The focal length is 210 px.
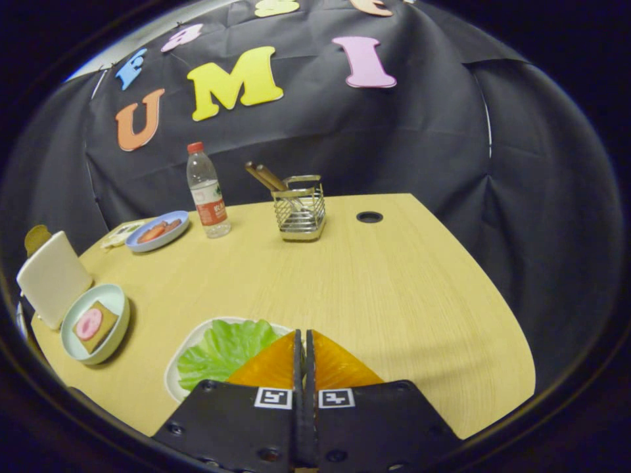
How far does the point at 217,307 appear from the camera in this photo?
0.24m

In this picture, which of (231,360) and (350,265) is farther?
(350,265)

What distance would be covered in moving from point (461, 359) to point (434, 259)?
0.624ft

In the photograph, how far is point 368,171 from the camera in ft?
2.17

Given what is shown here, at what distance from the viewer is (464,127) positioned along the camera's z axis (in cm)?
49.5

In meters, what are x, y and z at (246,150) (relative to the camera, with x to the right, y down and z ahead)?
(-0.232, -0.337, 0.634)

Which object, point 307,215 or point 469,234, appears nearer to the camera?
point 307,215

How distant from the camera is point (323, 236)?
40.0 centimetres

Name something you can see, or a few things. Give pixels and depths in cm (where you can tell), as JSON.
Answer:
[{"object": "bread slice", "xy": [97, 326]}, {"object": "leafy greens", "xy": [221, 352], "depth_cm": 16.4}]

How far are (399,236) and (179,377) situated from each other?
0.41 meters

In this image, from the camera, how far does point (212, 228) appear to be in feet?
1.41

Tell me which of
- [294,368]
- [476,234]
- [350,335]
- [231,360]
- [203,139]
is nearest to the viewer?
[294,368]

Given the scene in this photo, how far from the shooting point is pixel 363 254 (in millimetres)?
329

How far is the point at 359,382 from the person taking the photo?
0.07 metres

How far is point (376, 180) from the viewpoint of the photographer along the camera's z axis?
67.4cm

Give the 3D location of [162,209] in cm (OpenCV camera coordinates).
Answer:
(-67.2, -14.2, 74.3)

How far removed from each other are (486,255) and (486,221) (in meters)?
0.15

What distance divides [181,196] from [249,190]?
31.0cm
